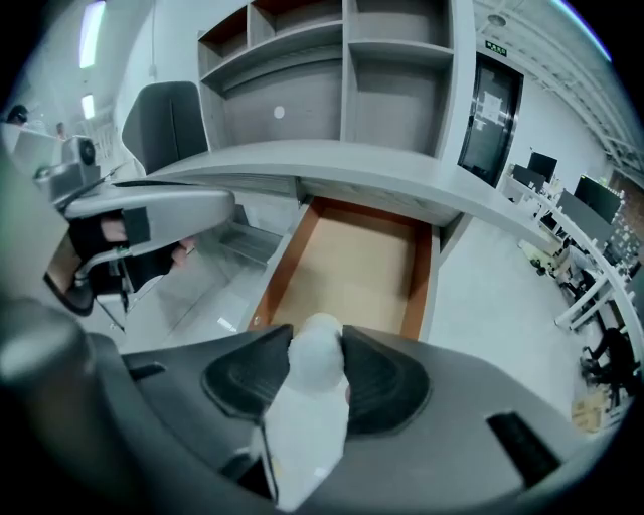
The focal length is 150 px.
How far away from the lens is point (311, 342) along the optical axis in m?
0.087

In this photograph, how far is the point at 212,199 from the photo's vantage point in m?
0.082

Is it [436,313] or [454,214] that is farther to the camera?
[436,313]

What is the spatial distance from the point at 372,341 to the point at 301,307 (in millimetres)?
154

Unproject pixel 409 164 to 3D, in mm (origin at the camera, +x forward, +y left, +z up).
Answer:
(158, -109, 112)

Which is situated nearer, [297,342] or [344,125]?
[297,342]

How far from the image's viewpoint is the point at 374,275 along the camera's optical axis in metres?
0.216

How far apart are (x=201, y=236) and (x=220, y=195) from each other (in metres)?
0.747

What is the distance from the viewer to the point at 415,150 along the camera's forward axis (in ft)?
1.224

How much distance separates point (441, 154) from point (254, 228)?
80.5cm

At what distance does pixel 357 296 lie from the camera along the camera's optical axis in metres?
0.206

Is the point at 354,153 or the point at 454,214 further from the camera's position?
the point at 354,153

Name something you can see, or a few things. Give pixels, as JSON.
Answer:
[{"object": "black chair", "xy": [167, 126]}]

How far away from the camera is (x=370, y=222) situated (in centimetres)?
25.8

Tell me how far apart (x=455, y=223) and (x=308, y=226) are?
0.659ft

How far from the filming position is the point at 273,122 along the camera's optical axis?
19.07 inches

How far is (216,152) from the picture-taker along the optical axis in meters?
0.404

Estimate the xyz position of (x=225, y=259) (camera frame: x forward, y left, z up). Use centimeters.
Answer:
(80.4, 56.2, -3.1)
